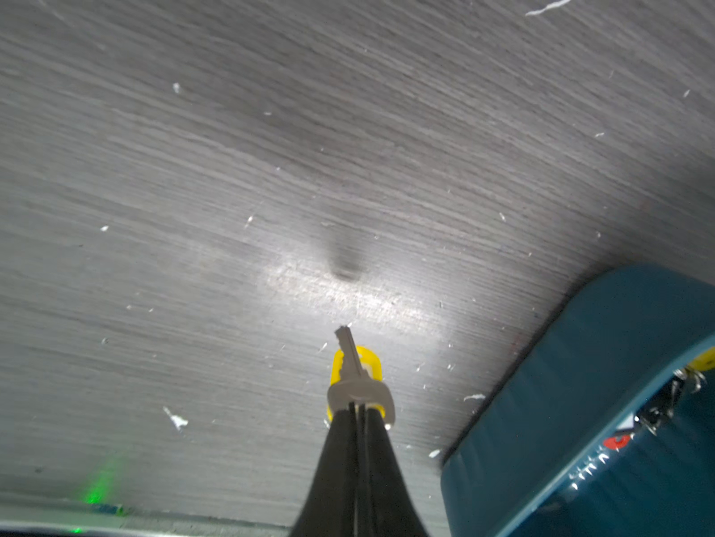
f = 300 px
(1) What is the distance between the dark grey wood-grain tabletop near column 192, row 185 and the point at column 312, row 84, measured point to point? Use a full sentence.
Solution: From the dark grey wood-grain tabletop near column 192, row 185 to the point at column 312, row 84 it is 69 mm.
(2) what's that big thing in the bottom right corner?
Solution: it's a teal blue plastic bin with a few small items inside.
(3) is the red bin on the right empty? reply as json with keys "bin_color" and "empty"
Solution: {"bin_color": "teal blue", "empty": false}
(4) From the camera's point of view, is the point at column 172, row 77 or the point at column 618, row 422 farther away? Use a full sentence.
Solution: Measured from the camera, the farther of the point at column 618, row 422 and the point at column 172, row 77 is the point at column 618, row 422.
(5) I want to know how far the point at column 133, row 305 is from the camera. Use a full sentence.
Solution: In this image, the depth of the point at column 133, row 305 is roughly 158 mm.
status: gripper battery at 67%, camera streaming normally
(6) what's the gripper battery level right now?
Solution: it's at 67%
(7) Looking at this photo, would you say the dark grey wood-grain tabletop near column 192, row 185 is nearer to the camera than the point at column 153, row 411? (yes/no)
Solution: yes
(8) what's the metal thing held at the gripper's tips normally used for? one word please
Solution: unlocking
